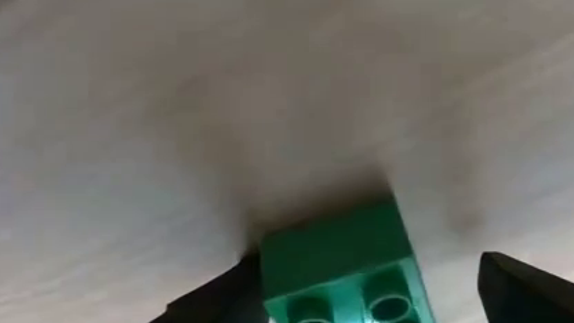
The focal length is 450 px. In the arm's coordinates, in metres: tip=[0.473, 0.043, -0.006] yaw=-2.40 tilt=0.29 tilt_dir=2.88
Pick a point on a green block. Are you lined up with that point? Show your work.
Green block: pixel (356, 308)
Where the gripper would land: (377, 268)
Offset right in the picture ≈ -0.009 m
Offset up in the picture ≈ 0.005 m, after correcting for the viewing angle (in raw pixels, the point is below the landing spot)
Picture right, in the arm's axes = (cos(yaw), sin(yaw)) = (cos(-2.40), sin(-2.40)) = (-0.737, -0.675)
Picture up, in the arm's axes = (-sin(yaw), cos(yaw)) = (0.675, -0.737)
Move = offset right × picture right + offset up × picture up = -0.009 × (-0.737, -0.675) + 0.005 × (0.675, -0.737) = (0.010, 0.002) m
New position = tip + move = (0.473, 0.043) + (0.010, 0.002) = (0.483, 0.045) m
Length of the move = √(0.010² + 0.002²) = 0.010 m
Lined up (within 0.02 m)? 0.010 < 0.02, so yes
